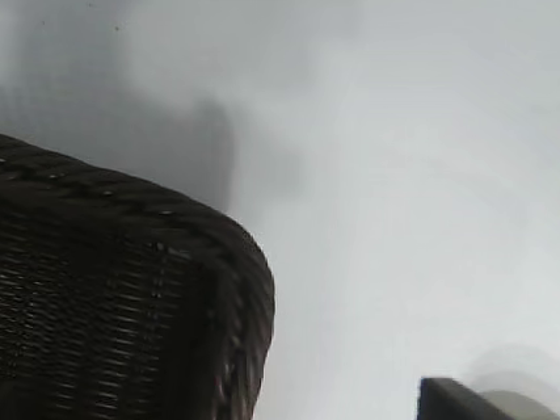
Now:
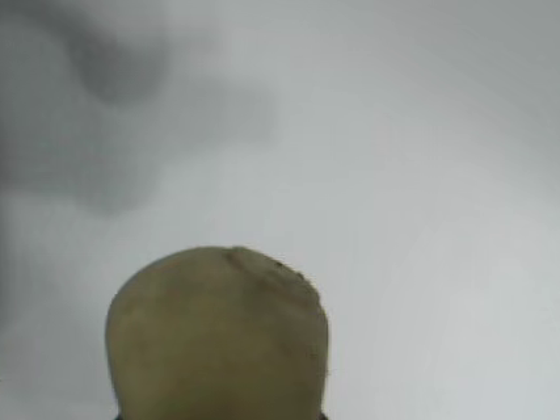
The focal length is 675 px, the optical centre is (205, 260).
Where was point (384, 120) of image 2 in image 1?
out of view
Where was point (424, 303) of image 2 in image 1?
out of view
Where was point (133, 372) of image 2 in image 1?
moved
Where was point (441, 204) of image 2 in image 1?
out of view
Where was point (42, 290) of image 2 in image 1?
out of view
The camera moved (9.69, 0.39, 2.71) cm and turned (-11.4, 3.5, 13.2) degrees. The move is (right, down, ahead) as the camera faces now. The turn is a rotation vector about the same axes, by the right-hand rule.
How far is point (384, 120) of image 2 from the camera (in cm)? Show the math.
Match in image 1: out of view, so can't triangulate
Depth by eye ~ 26.4 cm
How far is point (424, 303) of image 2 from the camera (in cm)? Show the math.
Match in image 1: out of view, so can't triangulate
Depth by eye ~ 27.9 cm
